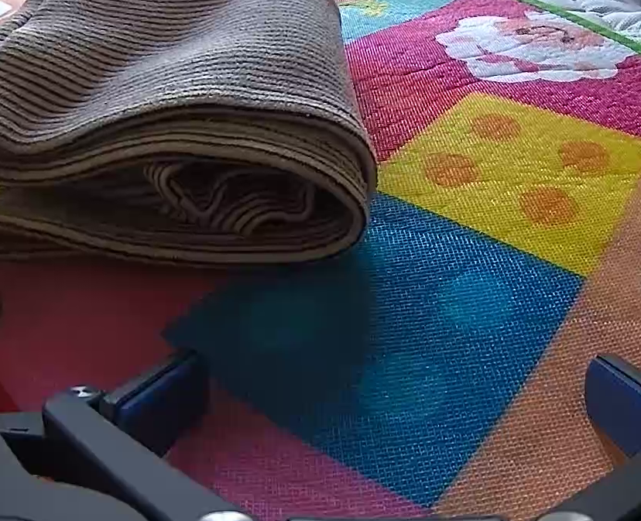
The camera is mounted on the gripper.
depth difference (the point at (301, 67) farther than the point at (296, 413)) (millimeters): 38
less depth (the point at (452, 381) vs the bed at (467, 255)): point at (452, 381)
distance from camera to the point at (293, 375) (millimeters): 146
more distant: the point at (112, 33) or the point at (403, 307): point at (112, 33)
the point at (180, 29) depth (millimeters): 215
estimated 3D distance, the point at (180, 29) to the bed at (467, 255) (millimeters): 143
